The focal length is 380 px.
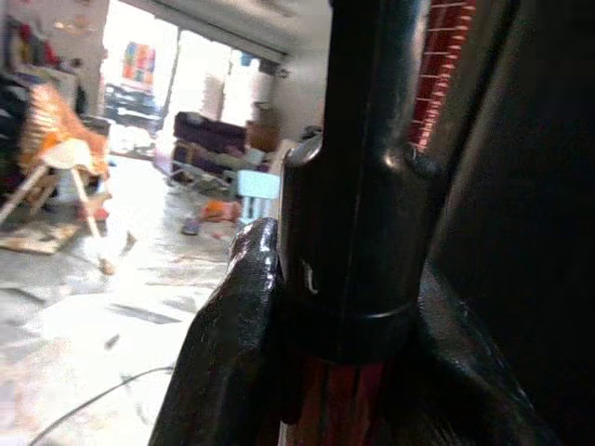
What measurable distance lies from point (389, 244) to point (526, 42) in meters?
1.122

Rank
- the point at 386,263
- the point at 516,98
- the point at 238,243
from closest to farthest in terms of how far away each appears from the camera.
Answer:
the point at 386,263 → the point at 238,243 → the point at 516,98

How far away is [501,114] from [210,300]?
1.078 metres

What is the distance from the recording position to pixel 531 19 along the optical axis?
92.0 centimetres

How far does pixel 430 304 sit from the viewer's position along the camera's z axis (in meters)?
0.063

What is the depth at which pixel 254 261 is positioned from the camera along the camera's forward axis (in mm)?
72

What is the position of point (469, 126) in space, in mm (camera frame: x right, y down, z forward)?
(452, -250, 1003)

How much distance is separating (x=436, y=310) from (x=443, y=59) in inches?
40.54

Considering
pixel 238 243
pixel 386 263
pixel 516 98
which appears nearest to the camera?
pixel 386 263

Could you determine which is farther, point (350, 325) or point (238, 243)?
point (238, 243)

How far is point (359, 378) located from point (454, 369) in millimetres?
16

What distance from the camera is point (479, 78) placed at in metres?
0.995

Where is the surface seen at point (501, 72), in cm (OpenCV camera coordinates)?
(51.9, -38.1, 96.6)

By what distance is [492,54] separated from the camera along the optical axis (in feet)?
3.229

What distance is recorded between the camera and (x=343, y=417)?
6.7 cm

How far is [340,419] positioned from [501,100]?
1083 millimetres

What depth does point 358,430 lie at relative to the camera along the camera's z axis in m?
0.068

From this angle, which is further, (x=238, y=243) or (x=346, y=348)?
(x=238, y=243)

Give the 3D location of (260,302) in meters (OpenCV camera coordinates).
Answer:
(-0.006, 0.014, 0.063)

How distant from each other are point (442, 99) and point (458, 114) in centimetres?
8.3

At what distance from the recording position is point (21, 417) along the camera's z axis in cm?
113.7

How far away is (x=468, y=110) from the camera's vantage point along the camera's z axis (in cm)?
100.7

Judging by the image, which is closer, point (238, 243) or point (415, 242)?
point (415, 242)
